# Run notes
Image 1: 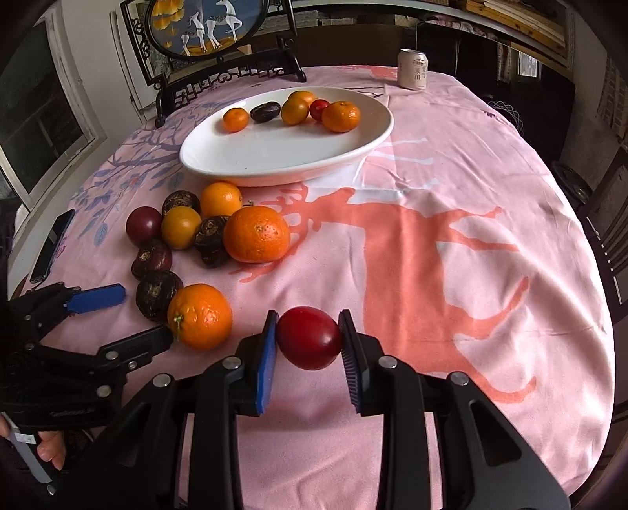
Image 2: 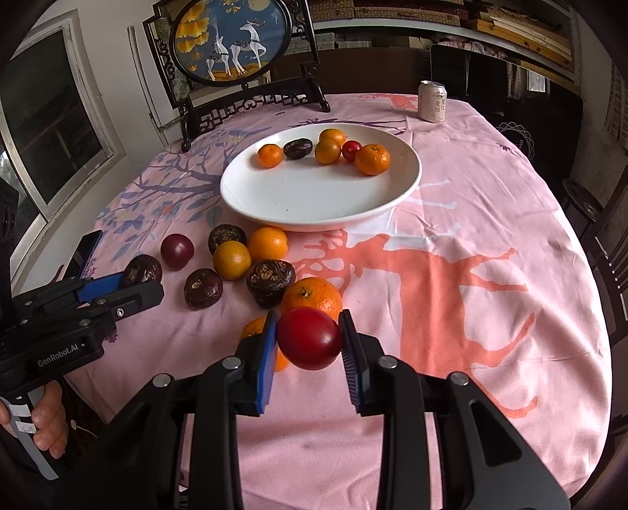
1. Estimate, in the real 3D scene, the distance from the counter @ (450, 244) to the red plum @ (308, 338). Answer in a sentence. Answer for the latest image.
They're about 180 mm apart.
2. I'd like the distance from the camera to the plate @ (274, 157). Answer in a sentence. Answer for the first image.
The camera is 244 mm from the plate @ (274, 157).
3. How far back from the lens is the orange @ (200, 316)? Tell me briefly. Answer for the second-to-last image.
Roughly 120 mm from the viewpoint.
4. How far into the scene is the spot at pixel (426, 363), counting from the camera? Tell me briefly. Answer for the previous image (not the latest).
Around 117 mm.
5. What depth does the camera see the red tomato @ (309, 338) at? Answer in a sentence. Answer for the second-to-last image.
It's roughly 100 mm from the lens.
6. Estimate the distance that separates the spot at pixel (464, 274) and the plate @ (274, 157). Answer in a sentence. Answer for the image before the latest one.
It comes to 213 mm.
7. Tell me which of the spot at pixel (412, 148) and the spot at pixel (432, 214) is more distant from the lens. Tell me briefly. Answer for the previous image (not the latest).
The spot at pixel (412, 148), by depth.
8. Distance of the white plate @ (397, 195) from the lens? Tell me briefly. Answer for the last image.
Maybe 235 mm.
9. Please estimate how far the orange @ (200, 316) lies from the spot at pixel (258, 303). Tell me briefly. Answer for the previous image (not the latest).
Approximately 44 mm.
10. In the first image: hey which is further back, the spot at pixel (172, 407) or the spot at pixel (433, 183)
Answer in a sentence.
The spot at pixel (433, 183) is more distant.
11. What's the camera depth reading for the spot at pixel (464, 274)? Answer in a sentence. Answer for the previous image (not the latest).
It's about 142 mm away.
